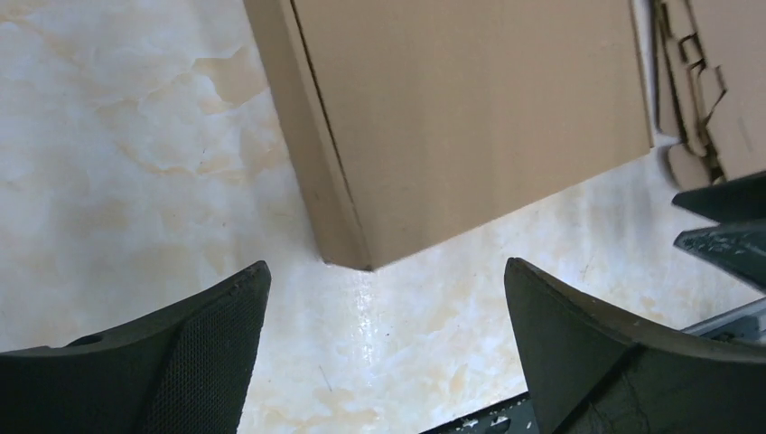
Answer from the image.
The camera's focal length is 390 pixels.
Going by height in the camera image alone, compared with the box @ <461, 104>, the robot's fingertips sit lower.
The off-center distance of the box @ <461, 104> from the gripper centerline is 0.039 m to the right.
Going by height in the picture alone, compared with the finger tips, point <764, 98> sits higher.
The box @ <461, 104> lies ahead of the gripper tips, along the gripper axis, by 0.105 m.
